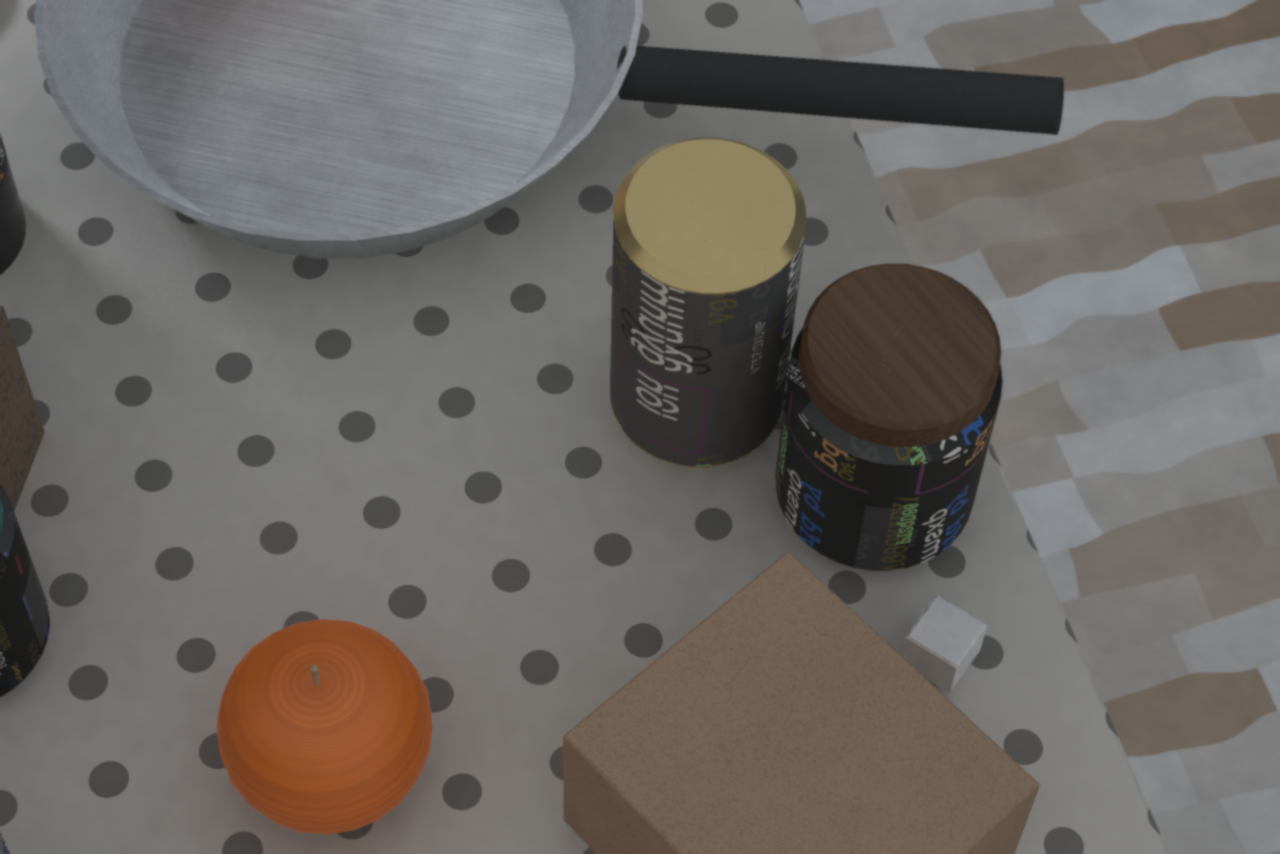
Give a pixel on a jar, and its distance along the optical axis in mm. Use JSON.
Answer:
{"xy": [888, 416], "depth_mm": 873}

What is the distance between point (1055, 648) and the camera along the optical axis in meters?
0.942

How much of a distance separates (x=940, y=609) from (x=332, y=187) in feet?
0.986

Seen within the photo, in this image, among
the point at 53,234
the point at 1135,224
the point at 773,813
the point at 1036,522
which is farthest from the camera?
the point at 1135,224

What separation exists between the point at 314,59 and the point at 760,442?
0.839 ft

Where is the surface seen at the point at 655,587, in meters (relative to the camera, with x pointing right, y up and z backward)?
(0.006, -0.058, -0.951)

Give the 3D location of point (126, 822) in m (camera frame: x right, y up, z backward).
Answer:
(-0.176, -0.136, -0.899)

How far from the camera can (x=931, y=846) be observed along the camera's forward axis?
826 millimetres

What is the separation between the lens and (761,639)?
2.831 feet

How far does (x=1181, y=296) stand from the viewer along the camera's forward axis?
196.7 centimetres

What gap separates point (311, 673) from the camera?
0.848 m

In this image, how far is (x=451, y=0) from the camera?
1.091m

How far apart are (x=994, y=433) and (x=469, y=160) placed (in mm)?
920

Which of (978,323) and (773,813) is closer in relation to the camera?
(773,813)

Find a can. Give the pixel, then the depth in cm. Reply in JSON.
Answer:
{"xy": [703, 299], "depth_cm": 88.0}

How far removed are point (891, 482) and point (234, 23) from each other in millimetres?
365

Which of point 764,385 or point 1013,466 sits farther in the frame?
point 1013,466

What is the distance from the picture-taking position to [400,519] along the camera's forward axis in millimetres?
964

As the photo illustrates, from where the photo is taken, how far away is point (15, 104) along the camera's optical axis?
1062 mm
